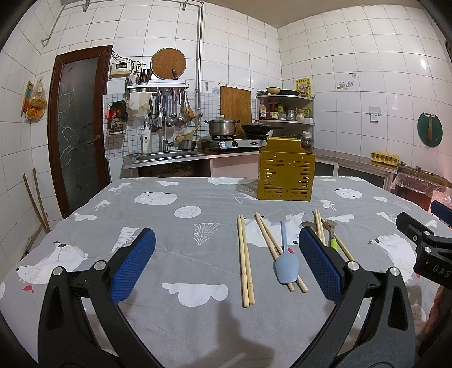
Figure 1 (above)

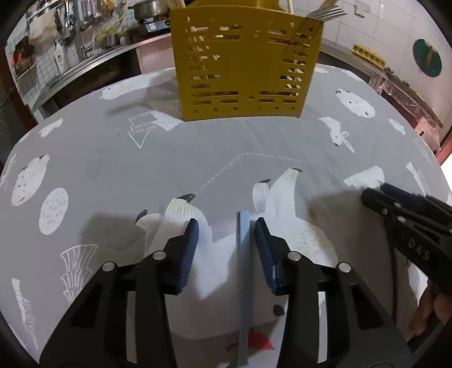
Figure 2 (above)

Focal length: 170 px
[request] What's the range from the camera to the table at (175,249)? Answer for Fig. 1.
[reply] 25.5 cm
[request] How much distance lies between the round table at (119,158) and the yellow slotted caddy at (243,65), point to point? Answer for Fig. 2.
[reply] 15.8 cm
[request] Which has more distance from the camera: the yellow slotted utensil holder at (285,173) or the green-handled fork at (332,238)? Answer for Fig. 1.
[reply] The yellow slotted utensil holder
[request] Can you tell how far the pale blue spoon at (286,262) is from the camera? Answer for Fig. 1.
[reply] 21.1 cm
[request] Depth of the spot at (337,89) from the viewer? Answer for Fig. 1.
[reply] 155.8 cm
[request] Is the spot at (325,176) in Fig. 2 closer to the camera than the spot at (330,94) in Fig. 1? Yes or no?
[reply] Yes
